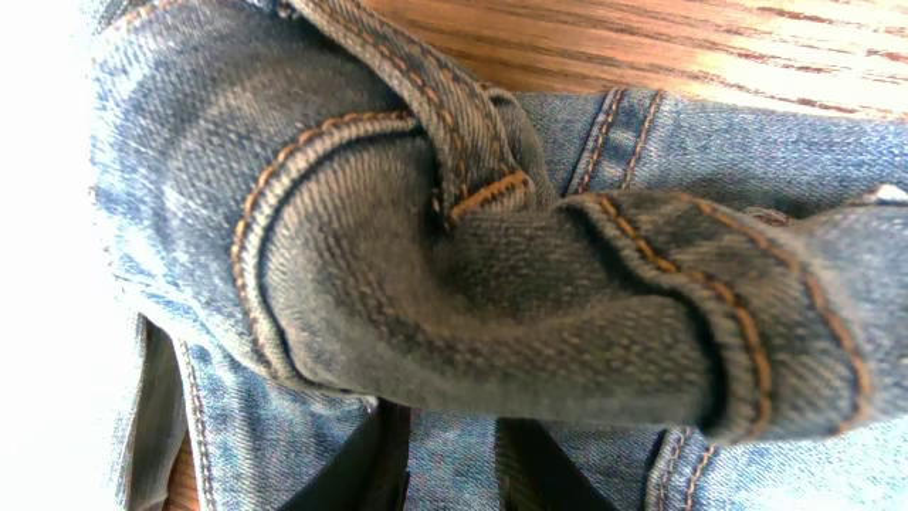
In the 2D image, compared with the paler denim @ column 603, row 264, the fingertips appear lower.
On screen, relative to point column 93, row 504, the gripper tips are higher.
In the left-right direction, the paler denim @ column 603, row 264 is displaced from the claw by 1.0 in right.
